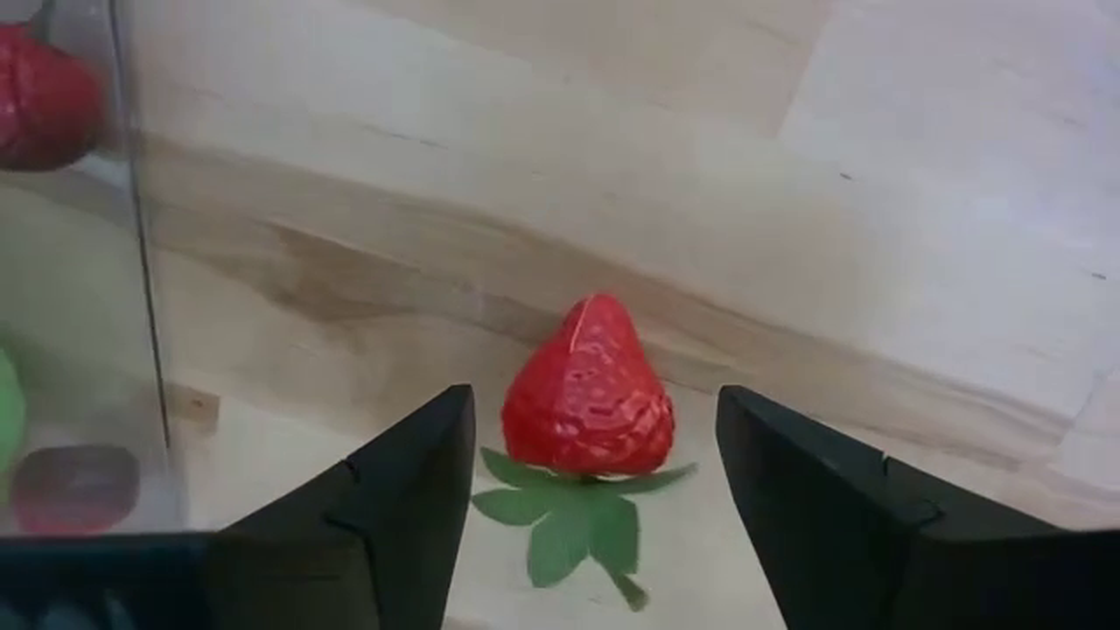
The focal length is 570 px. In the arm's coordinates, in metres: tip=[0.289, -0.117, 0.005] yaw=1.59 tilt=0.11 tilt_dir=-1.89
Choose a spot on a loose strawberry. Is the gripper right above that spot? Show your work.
Loose strawberry: at (588, 394)
Spot straight below the gripper: (613, 410)
Gap right in the image ≈ -0.004 m
Gap up in the image ≈ 0.008 m
Image right, in the arm's axes = (cos(yaw), sin(yaw)) = (cos(1.59), sin(1.59)) = (-0.019, 1.000)
Image up, in the arm's axes = (-sin(yaw), cos(yaw)) = (-1.000, -0.019)
Move = gap right · image right + gap up · image up = -0.004 · (-0.019, 1.000) + 0.008 · (-1.000, -0.019) = (-0.008, -0.004) m
Target = tip + move = (0.289, -0.117) + (-0.008, -0.004) = (0.281, -0.121) m
Length of the move = √((-0.008)² + (-0.004)²) = 0.009 m
Lined up (within 0.02 m)? 0.009 < 0.02, so yes
